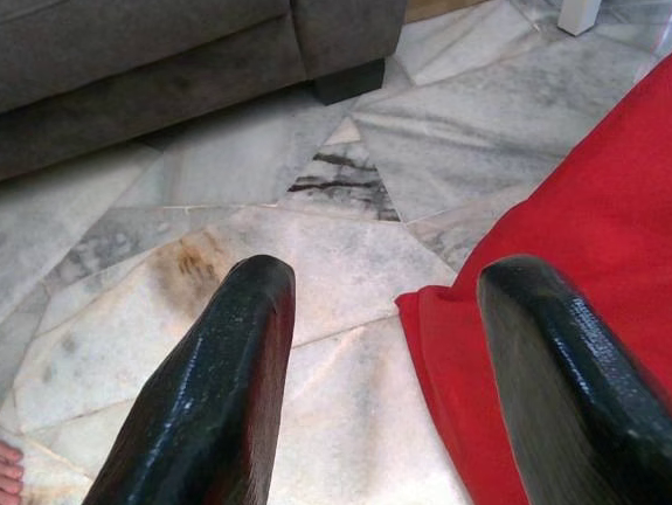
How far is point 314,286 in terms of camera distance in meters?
0.689

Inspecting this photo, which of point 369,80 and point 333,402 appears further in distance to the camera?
point 369,80

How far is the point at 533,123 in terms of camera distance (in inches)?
30.61

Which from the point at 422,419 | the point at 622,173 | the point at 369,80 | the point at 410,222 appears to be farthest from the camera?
the point at 369,80

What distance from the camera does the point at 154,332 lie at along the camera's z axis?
696 millimetres

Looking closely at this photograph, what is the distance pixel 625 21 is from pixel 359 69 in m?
0.522

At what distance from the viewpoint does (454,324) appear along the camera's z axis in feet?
1.601

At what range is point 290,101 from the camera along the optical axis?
2.956 feet

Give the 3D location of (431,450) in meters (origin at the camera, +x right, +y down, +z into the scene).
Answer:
(0.113, 0.233, 0.554)

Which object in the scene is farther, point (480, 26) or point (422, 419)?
point (480, 26)

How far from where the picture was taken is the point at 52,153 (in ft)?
2.609

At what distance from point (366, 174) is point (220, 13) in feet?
1.042

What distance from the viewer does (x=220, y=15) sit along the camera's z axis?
0.649 metres

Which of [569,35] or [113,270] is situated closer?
[113,270]

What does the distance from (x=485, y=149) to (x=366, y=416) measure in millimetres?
465

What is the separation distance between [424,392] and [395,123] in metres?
0.472

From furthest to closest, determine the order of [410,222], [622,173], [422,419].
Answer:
1. [410,222]
2. [422,419]
3. [622,173]

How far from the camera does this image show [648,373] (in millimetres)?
61

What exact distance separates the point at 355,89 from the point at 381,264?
361mm

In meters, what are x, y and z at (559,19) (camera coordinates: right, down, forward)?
(0.424, -0.443, 0.871)

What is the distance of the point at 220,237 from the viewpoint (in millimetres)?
763

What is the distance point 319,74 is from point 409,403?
1.806ft

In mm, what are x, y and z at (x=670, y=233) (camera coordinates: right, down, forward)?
(226, -13, 310)
